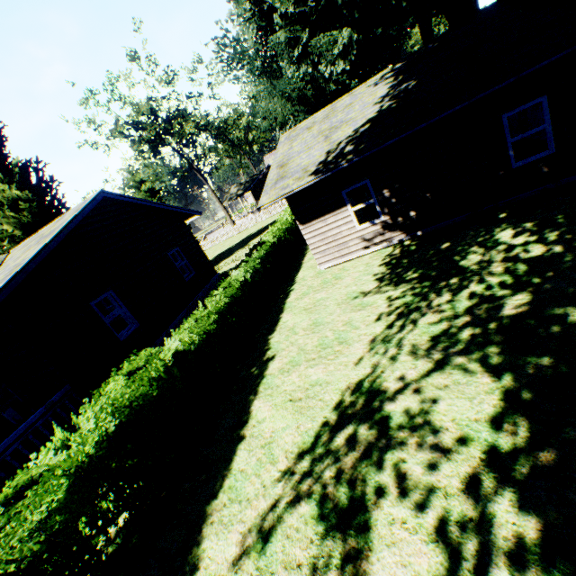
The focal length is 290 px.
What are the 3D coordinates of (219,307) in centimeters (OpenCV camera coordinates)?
(-217, 61, 908)

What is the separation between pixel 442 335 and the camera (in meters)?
5.82

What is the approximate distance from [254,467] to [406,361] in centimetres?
349

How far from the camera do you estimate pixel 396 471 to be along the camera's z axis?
13.2ft

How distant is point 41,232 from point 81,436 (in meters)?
10.0

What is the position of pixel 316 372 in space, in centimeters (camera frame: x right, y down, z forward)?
(66, 196, 671)

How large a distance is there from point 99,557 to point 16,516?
4.25ft

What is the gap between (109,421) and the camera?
200 inches

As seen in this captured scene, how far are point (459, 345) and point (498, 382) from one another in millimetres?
1039

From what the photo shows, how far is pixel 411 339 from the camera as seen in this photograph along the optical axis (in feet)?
20.1

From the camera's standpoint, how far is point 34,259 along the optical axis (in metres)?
7.64

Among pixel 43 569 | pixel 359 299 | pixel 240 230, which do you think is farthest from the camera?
pixel 240 230

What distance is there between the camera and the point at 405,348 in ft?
19.6

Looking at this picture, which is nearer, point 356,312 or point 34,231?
point 356,312

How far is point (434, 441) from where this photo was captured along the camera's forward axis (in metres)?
4.12

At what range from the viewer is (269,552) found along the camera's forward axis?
391 centimetres

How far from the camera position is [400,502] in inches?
145

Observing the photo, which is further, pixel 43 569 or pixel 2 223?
pixel 2 223

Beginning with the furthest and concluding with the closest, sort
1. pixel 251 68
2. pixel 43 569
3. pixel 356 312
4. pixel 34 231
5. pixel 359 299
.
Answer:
pixel 251 68 → pixel 34 231 → pixel 359 299 → pixel 356 312 → pixel 43 569

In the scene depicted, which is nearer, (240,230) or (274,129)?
(240,230)

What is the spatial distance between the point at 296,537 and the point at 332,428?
1657 mm

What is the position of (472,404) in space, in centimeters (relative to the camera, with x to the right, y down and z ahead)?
(276, 175, 432)

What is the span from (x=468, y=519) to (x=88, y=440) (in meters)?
5.43
